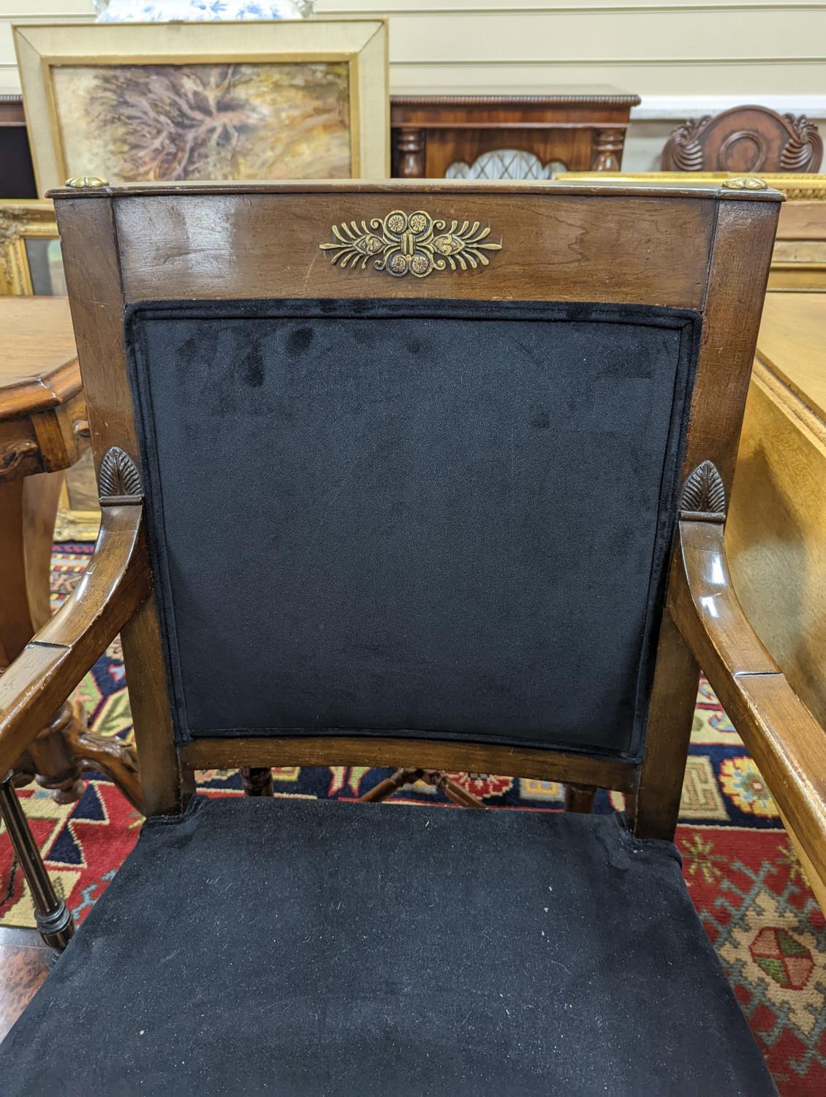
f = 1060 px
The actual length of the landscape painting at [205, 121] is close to 0.50 metres.
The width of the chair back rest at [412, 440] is 0.53 metres.
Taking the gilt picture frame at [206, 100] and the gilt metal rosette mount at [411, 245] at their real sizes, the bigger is the gilt picture frame.
